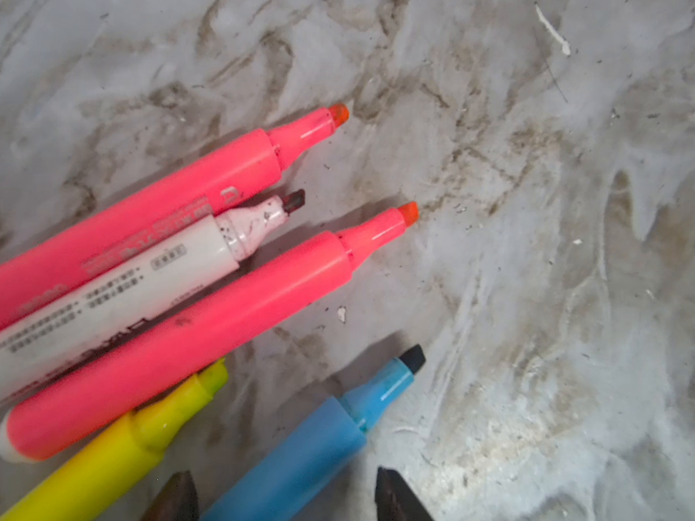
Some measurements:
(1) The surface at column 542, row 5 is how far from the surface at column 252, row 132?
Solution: It's about 10.5cm.
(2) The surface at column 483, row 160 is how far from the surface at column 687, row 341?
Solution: It's about 8.1cm.
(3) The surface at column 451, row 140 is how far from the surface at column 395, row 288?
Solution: It's about 4.7cm.
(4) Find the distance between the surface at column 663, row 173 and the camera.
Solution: I'd estimate 14.0cm.
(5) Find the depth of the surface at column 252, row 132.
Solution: Approximately 10.4cm.
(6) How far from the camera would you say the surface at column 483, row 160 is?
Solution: The surface at column 483, row 160 sits about 12.9cm away.
